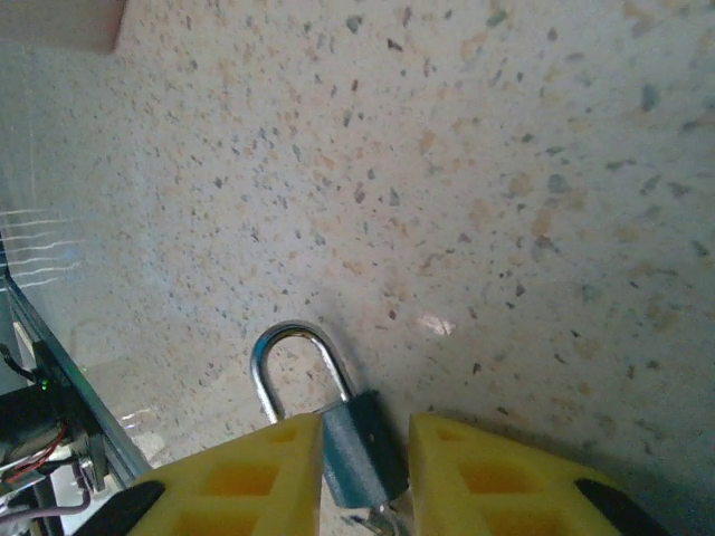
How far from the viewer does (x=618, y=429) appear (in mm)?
68

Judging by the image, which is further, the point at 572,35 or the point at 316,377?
the point at 316,377

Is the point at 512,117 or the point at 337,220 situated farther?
the point at 337,220

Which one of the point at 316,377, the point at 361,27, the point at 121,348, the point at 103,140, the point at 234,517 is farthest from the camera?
the point at 121,348

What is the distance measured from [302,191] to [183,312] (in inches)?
3.91

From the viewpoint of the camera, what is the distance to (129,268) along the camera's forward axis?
0.22 meters

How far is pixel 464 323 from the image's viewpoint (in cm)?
8.5

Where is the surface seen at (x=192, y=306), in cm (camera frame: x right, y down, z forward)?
(-6.6, 1.4, 17.4)

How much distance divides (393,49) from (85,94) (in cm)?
19.7

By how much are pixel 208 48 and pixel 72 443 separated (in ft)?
1.42

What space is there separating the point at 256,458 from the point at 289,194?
0.07 meters

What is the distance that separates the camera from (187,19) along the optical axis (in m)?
0.13

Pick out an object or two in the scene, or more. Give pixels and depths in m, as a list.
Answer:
- tabletop (503, 168): 0.073 m
- shackle (291, 328): 0.109 m
- padlock (355, 449): 0.103 m

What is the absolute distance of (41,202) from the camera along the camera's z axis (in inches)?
13.38

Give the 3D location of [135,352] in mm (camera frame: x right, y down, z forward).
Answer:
(-125, 45, 244)

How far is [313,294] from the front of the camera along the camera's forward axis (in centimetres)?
11.7

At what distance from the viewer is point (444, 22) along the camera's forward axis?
0.07 meters

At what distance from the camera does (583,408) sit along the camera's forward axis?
2.82 inches
